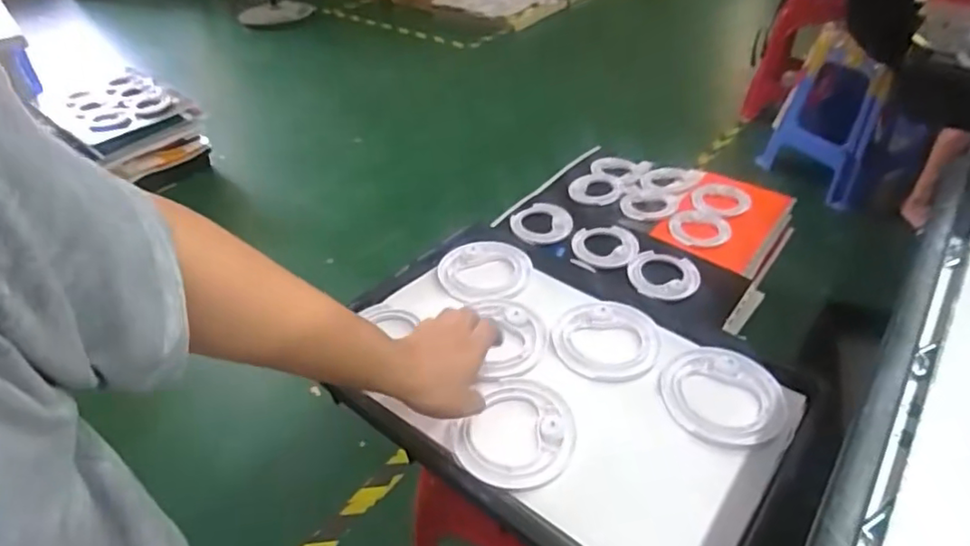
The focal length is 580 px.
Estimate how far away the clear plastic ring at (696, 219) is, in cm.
133.3
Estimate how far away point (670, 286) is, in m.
1.144
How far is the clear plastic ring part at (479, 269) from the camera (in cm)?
83.4
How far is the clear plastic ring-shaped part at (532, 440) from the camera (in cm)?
63.4
